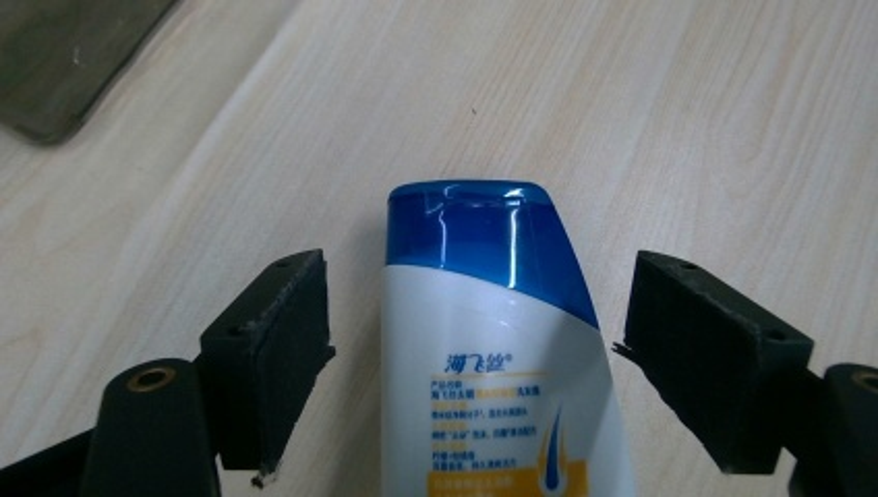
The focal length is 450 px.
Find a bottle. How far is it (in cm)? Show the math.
Location: (498, 342)
Edge pixels: (382, 338), (601, 338)
Apparent size = 601 − 382 = 219 px
Physical size ≈ 5.1 cm
Depth = focal length × physical size / apparent size = 450 × 5.1 / 219 = 10.5 cm
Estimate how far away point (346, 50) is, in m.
0.15
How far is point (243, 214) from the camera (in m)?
0.14
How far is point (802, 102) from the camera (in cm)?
16.0
